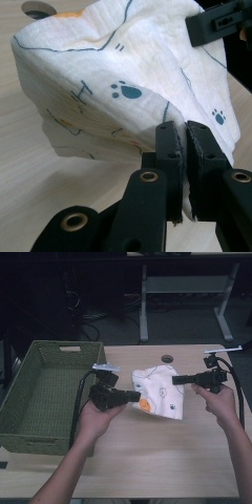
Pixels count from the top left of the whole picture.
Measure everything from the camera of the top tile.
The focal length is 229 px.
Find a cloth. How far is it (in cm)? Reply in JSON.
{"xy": [110, 78], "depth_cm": 10.4}
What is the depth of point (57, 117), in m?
0.146
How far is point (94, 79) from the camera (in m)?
0.101
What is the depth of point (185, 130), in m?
0.106
